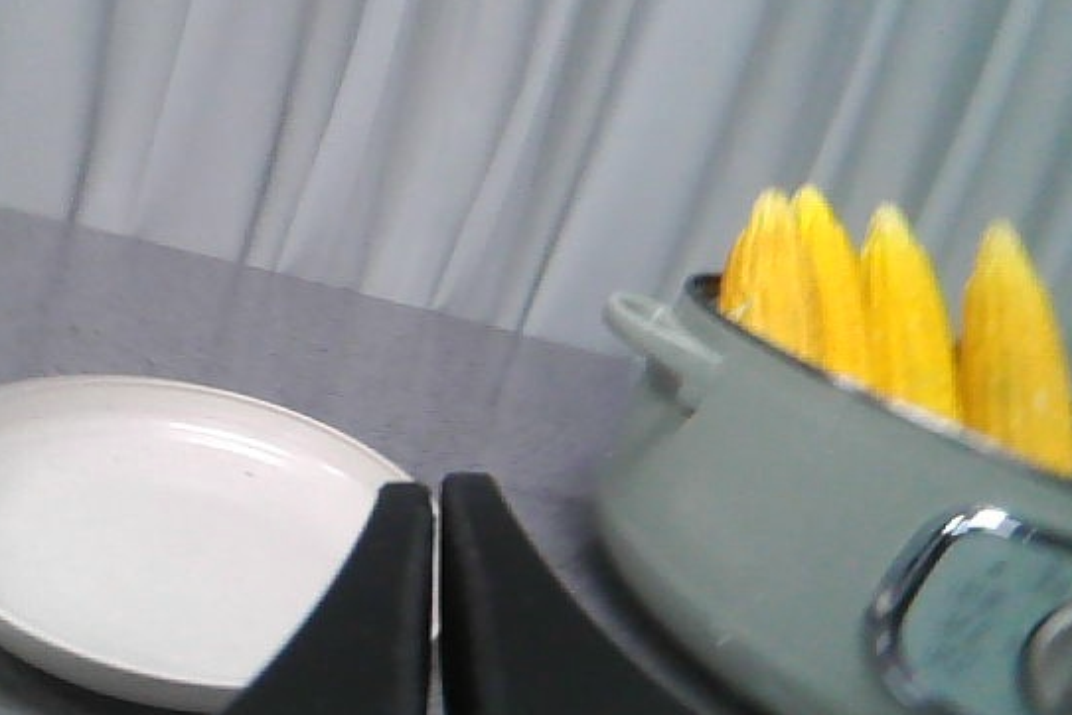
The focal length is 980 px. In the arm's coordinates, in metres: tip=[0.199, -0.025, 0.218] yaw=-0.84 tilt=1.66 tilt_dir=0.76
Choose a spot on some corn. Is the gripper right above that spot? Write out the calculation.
Corn: pixel (909, 320)
Spot straight below the gripper: below the image
Error right in the image ≈ 0.261 m
Error up in the image ≈ 0.365 m
Image right, in the arm's axes = (cos(yaw), sin(yaw)) = (cos(-0.84), sin(-0.84)) = (0.667, -0.745)
Image up, in the arm's axes = (-sin(yaw), cos(yaw)) = (0.745, 0.667)
Move = error right × image right + error up × image up = 0.261 × (0.667, -0.745) + 0.365 × (0.745, 0.667) = (0.446, 0.049) m
New position = tip + move = (0.199, -0.025) + (0.446, 0.049) = (0.645, 0.024) m
Length of the move = √(0.446² + 0.049²) = 0.449 m
Lined up (within 0.02 m)? 0.449 ≥ 0.02, so no
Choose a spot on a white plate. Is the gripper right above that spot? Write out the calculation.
White plate: pixel (141, 536)
Spot straight below the gripper: below the image
Error right in the image ≈ -0.064 m
Error up in the image ≈ 0.216 m
Image right, in the arm's axes = (cos(yaw), sin(yaw)) = (cos(-0.84), sin(-0.84)) = (0.667, -0.745)
Image up, in the arm's axes = (-sin(yaw), cos(yaw)) = (0.745, 0.667)
Move = error right × image right + error up × image up = -0.064 × (0.667, -0.745) + 0.216 × (0.745, 0.667) = (0.118, 0.192) m
New position = tip + move = (0.199, -0.025) + (0.118, 0.192) = (0.317, 0.167) m
Length of the move = √(0.118² + 0.192²) = 0.225 m
Lined up (within 0.02 m)? 0.225 ≥ 0.02, so no
